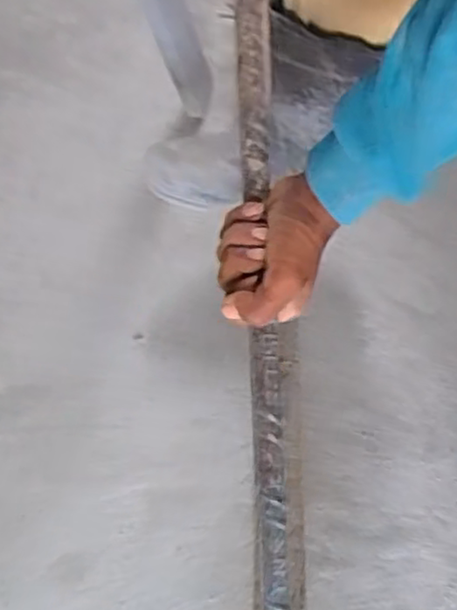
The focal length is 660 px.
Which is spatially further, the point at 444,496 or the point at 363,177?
the point at 444,496

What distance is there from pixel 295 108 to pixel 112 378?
389 millimetres

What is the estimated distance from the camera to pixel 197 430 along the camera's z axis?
79.4 centimetres

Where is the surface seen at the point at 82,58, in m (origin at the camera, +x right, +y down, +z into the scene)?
(-0.217, -0.372, 1.132)

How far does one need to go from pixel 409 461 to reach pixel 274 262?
42.4 centimetres

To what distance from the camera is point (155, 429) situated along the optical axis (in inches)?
31.80

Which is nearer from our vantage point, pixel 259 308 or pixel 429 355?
pixel 259 308

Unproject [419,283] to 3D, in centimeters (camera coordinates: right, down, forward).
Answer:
(26.1, -2.9, 88.4)

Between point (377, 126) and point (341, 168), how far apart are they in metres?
0.04

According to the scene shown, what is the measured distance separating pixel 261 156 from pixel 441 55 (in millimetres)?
163

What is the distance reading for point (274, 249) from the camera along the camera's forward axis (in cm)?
45.1

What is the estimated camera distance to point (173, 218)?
3.049 feet

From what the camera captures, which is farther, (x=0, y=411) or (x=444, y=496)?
(x=0, y=411)

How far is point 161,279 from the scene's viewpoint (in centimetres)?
90.7

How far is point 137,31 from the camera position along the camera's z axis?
44.05 inches

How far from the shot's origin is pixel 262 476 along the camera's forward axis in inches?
17.01

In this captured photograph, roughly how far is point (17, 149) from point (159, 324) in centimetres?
35.8

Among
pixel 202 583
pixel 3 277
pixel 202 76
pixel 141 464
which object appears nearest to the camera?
pixel 202 583

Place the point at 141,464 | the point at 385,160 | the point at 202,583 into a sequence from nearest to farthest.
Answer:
the point at 385,160
the point at 202,583
the point at 141,464

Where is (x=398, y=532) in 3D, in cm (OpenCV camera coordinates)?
(19.6, 26.2, 71.6)

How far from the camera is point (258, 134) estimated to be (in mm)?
504

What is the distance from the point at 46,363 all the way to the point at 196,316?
0.20 m

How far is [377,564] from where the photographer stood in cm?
69.7
